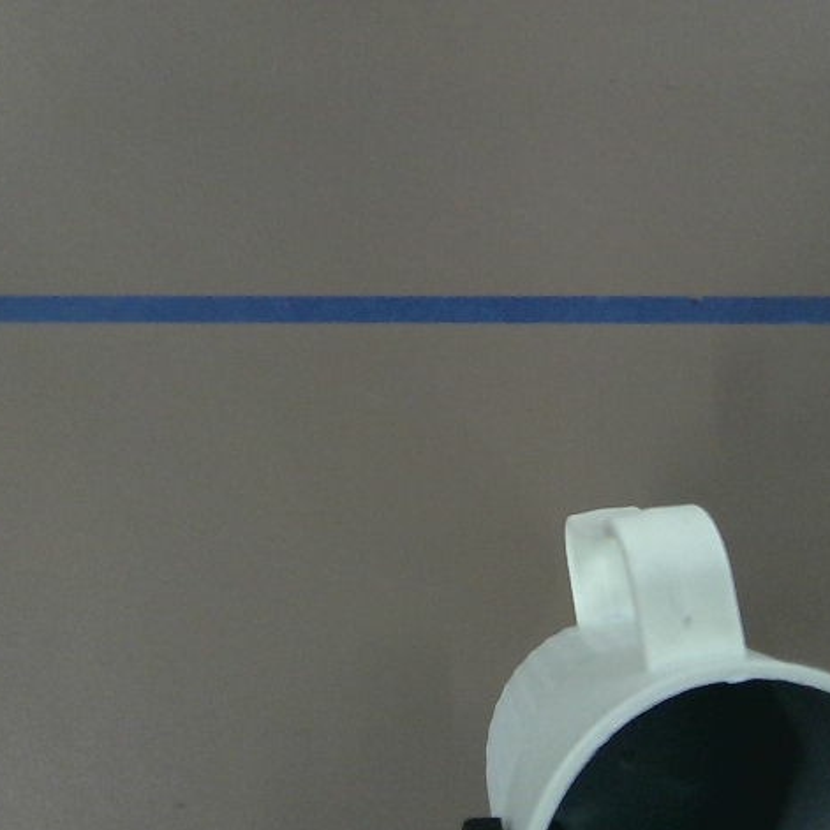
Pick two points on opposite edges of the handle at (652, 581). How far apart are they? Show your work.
Real size ≈ 3.7 cm
Edges: (641, 510), (666, 667)
Apparent size = √((666 - 641)² + (667 - 510)²) = 159 px
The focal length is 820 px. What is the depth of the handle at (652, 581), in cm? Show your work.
Depth = focal length × real size / apparent size = 820 × 3.7 / 159 = 19.1 cm
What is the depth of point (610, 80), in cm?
29.0
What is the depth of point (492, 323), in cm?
29.2
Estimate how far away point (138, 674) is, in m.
0.296
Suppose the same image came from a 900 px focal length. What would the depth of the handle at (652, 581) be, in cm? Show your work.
Depth = focal length × real size / apparent size = 900 × 3.7 / 159 = 20.9 cm
